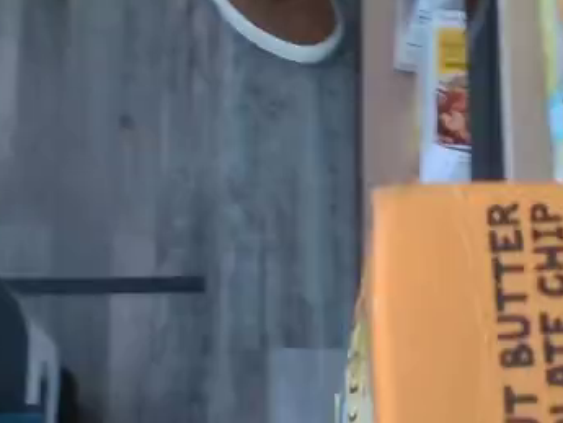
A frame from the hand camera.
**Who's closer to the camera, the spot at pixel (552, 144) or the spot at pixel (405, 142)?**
The spot at pixel (552, 144).

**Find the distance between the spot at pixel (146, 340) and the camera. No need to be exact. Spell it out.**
Forty-two inches.

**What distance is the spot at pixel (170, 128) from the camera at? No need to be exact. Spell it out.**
Forty-six inches.

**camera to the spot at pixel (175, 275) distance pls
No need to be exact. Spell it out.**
Forty-three inches.

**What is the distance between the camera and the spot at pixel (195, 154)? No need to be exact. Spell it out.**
Forty-five inches.

